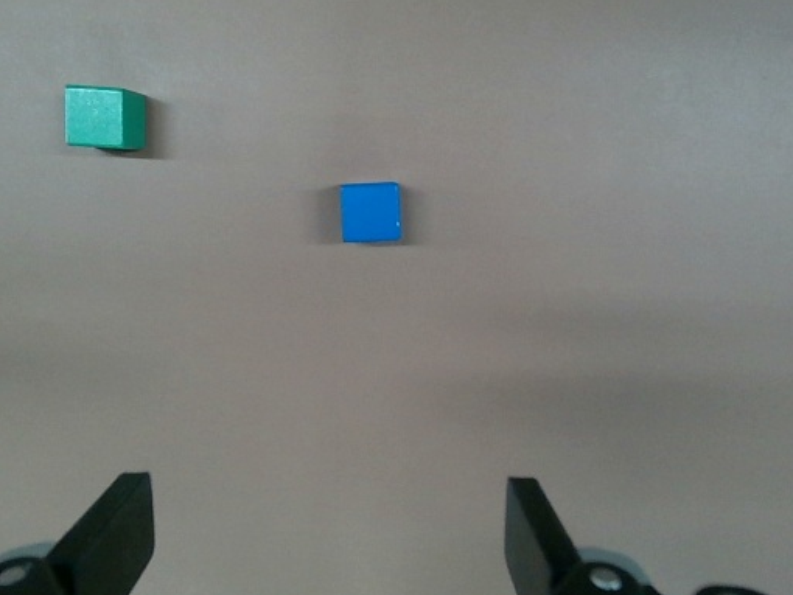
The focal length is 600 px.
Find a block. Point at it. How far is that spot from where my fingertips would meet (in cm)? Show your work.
Where the fingertips would meet: pixel (335, 491), depth: about 16.4 cm
Block: pixel (103, 115), depth: about 49.5 cm
Ahead = object depth - fingertip depth = 49.5 - 16.4 = 33.1 cm
Right of the fingertips: about -21.4 cm
Down from the fingertips: about -19.0 cm
Distance = sqrt(ahead^2 + right^2 + down^2) = sqrt(33.1^2 + (-21.4)^2 + (-19.0)^2) = 43.8 cm
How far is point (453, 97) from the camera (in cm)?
54.6
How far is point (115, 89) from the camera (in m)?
0.492
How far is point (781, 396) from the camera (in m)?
0.597
